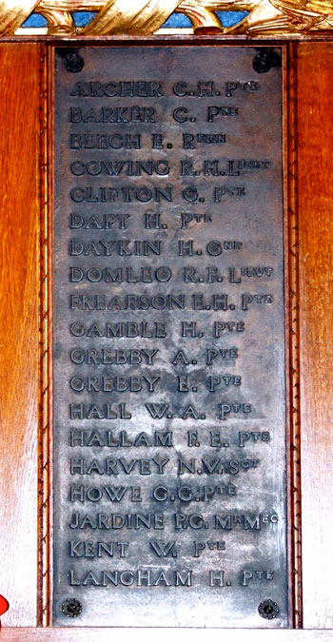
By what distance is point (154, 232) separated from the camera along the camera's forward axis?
14.6 ft

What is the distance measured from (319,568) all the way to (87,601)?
911 mm

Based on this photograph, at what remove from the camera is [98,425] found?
14.4 ft

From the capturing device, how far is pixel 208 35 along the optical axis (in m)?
4.51

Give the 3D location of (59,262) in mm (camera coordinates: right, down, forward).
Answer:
(-431, -234, 4453)

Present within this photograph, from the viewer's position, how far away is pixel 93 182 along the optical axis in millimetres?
4484

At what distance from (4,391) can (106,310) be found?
1.69 ft

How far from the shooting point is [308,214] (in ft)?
14.6

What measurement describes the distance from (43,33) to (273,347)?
1.58 meters

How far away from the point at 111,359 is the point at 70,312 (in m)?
0.25

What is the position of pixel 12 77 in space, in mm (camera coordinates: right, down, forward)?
(-629, -997, 4527)

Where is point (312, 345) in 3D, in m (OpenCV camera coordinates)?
(0.58, 0.10, 4.40)

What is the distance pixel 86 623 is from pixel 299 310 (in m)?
1.48

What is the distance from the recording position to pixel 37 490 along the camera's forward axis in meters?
4.35

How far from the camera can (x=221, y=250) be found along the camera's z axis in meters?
4.45

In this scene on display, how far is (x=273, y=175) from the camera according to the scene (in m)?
4.47

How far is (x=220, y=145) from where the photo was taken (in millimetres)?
4500

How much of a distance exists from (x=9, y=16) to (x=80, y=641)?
2472 mm
